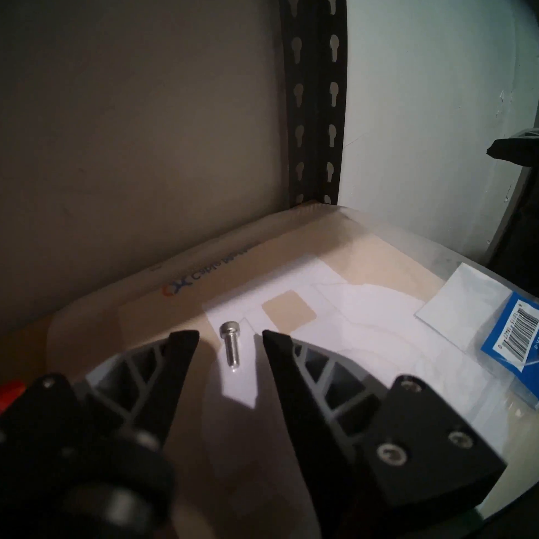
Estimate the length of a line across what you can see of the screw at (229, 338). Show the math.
Physical size ~ 2.4 cm
Opposite edges: (229, 321), (229, 366)
Size in the image = 366 - 321 = 45 px
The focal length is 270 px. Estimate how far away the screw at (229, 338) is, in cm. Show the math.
Depth = focal length * physical size / size in the image = 270 * 2.4 / 45 = 14.4 cm
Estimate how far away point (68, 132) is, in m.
0.18
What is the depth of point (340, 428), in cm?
6.6
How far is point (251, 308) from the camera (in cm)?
15.2
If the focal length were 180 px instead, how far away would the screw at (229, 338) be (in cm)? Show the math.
Depth = focal length * physical size / size in the image = 180 * 2.4 / 45 = 9.6 cm
